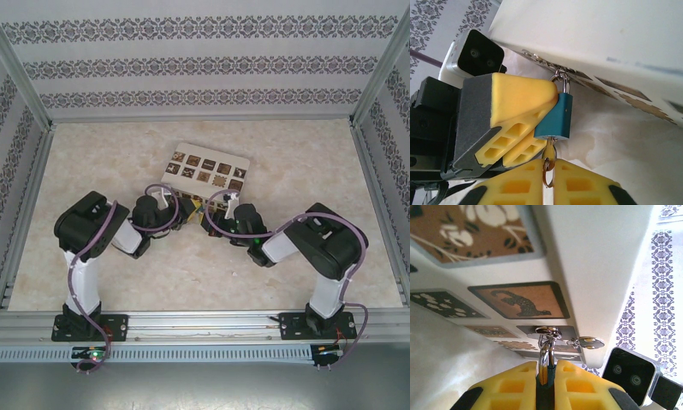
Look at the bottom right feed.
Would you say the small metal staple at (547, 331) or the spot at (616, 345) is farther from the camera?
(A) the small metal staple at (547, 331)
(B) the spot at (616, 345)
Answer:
B
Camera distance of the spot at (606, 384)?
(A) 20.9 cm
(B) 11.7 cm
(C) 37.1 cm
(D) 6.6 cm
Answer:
D
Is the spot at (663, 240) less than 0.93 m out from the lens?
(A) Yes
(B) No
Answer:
A
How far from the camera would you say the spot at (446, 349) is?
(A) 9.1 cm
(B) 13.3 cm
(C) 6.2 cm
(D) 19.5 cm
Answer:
A
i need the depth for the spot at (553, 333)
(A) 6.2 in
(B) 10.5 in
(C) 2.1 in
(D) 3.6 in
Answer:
D
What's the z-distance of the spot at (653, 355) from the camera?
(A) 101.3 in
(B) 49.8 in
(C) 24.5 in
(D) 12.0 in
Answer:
C
